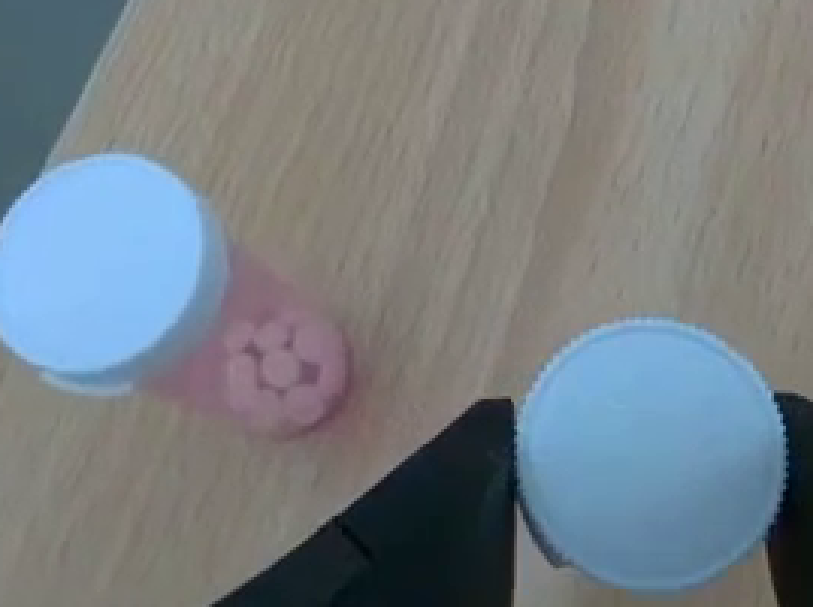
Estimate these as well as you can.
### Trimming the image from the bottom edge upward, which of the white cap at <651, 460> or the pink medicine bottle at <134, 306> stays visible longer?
the pink medicine bottle

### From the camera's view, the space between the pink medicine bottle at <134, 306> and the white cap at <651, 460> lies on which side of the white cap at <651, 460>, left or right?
left

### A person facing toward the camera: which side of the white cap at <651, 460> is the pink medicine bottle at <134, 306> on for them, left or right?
right

